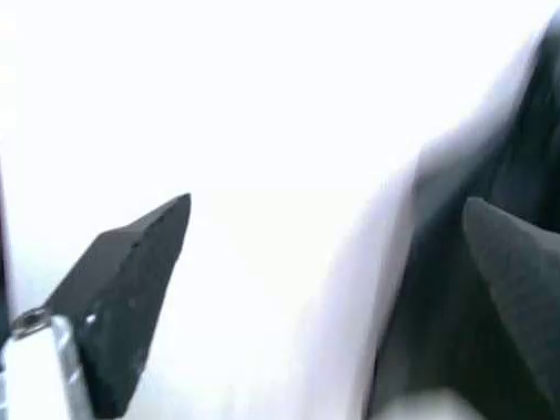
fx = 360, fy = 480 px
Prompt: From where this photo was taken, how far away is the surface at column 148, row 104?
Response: 40.8 centimeters

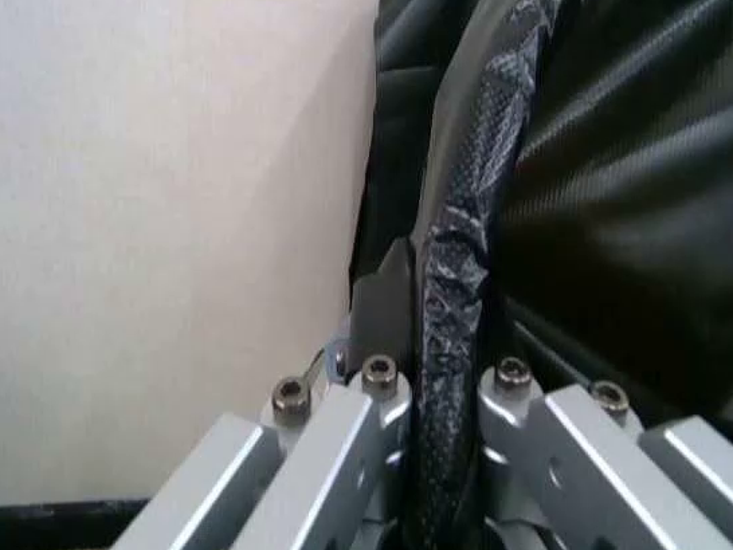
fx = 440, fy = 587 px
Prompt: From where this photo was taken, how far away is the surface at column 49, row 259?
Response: 38.3 centimeters

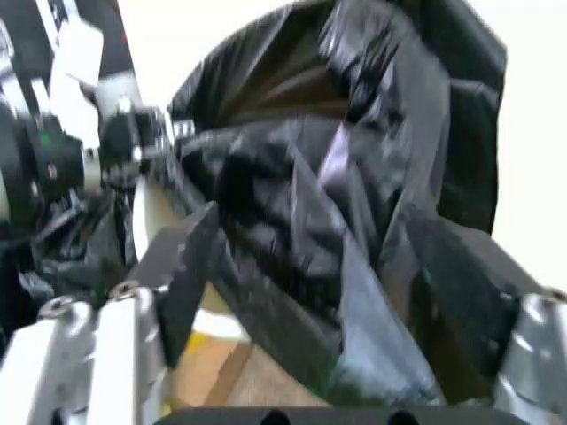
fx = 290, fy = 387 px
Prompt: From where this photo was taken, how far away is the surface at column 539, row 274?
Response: 44.5 centimeters

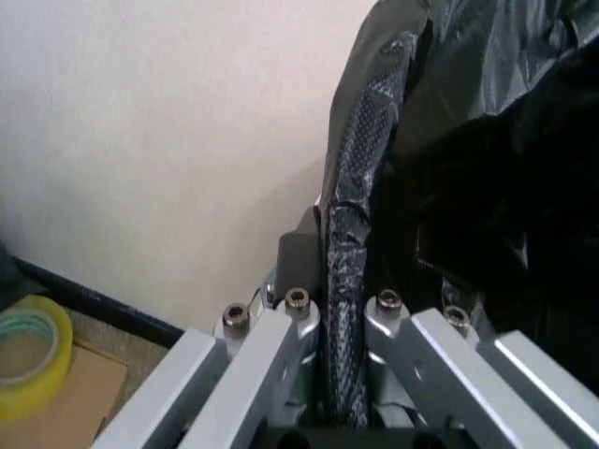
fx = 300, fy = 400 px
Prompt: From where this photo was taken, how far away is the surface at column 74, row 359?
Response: 45.7 centimeters

